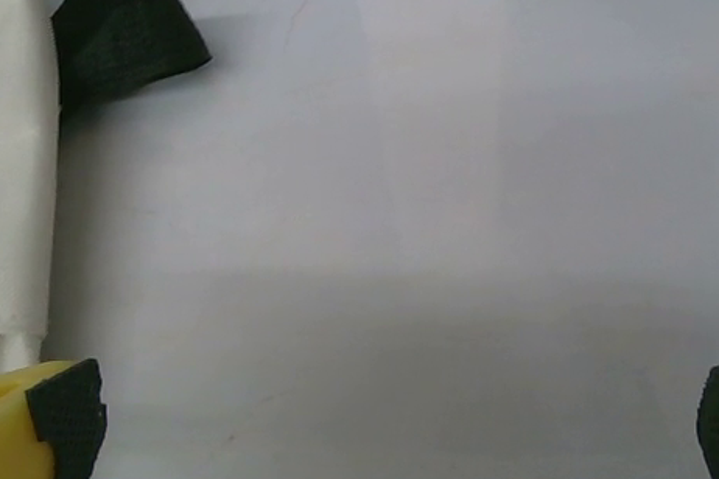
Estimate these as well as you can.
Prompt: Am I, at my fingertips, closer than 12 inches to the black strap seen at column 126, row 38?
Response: Yes

